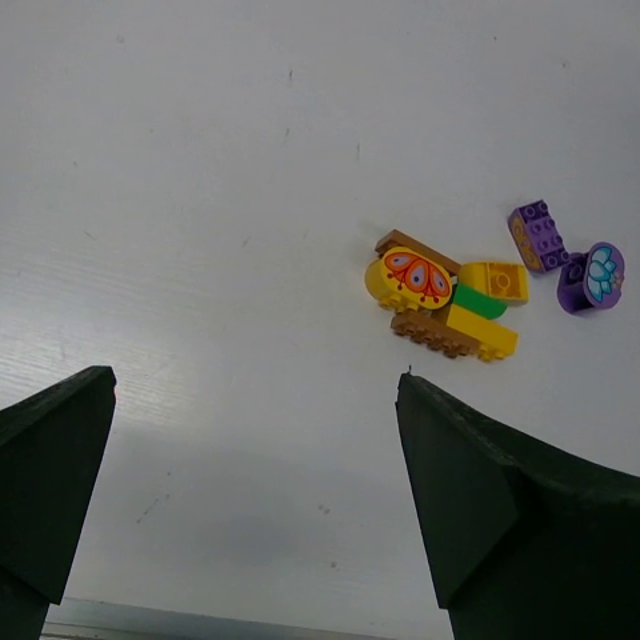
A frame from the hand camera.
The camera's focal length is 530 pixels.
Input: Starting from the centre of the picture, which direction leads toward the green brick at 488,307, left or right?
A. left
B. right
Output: B
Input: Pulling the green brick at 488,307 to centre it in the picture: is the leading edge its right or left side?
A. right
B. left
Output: B
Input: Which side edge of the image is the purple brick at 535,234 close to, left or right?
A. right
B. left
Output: A
